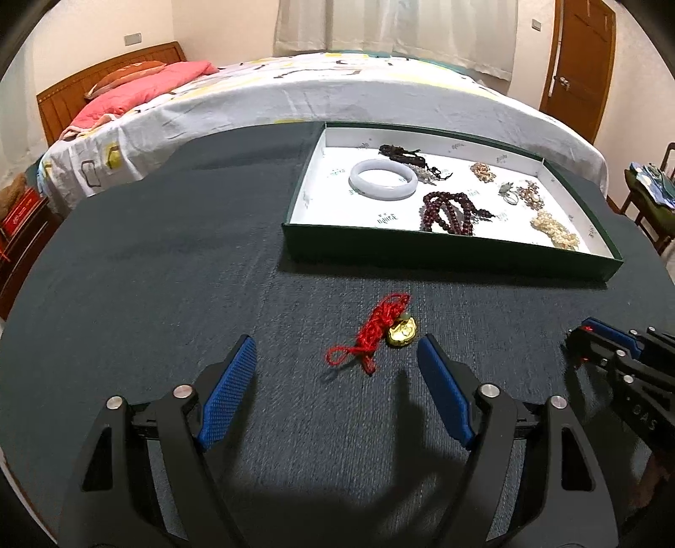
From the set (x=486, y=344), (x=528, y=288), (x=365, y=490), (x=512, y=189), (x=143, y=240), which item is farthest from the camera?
(x=512, y=189)

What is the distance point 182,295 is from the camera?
16.3cm

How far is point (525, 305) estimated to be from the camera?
0.156m

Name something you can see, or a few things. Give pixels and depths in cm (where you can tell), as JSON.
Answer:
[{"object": "dark cloth-covered table", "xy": [169, 261], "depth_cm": 18.5}, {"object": "bed", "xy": [338, 93], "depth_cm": 41.2}, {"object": "shallow green tray", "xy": [443, 253], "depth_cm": 16.0}, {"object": "pearl strand", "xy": [553, 230]}, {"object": "gold charm", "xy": [402, 333], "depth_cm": 14.1}, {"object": "white bangle", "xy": [383, 179]}]

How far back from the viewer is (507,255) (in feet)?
0.505

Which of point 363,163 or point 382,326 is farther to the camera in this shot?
point 363,163

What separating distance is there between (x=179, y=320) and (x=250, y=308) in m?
0.053

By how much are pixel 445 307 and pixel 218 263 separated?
0.542 ft

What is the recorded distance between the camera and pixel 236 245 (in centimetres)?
19.5

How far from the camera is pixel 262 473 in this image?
0.313 feet

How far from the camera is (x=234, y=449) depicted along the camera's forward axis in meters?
0.103

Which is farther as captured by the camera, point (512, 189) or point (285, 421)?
point (512, 189)

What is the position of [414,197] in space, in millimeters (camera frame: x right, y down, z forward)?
(73, -71, 234)

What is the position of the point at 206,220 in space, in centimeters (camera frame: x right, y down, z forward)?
(-12.3, -4.8, 21.8)

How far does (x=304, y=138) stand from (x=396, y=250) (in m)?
0.287

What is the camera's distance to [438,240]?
151 mm

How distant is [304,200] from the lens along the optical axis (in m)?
0.211

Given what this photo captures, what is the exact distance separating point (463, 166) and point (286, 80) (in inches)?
16.02
